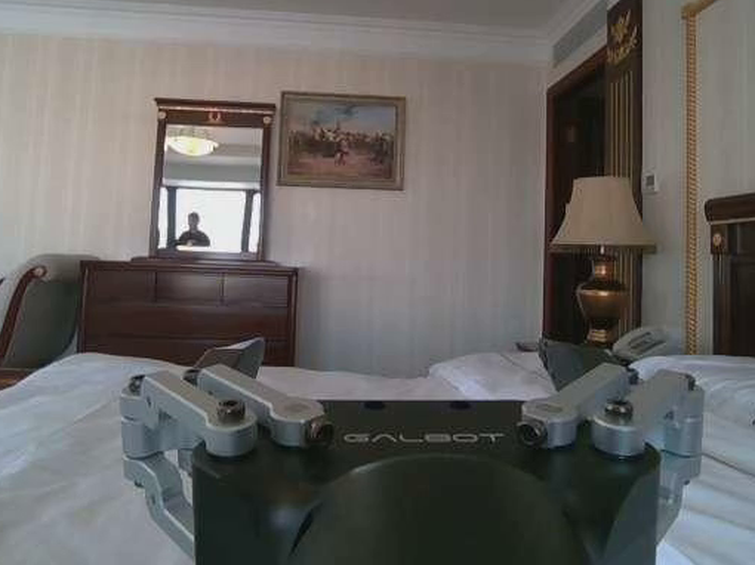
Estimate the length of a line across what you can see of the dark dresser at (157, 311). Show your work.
Actual span ~ 112.3 cm
Edge pixels: (82, 309), (295, 316)
Span in pixels = sqrt((295 - 82)**2 + (316 - 309)**2) = 213 px
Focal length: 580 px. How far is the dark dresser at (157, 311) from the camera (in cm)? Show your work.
Distance = focal length * actual span / span in pixels = 580 * 112.3 / 213 = 305.8 cm
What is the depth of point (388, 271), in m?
3.67
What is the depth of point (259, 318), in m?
3.13
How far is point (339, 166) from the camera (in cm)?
369.6
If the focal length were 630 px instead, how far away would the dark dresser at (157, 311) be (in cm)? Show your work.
Distance = focal length * actual span / span in pixels = 630 * 112.3 / 213 = 332.2 cm
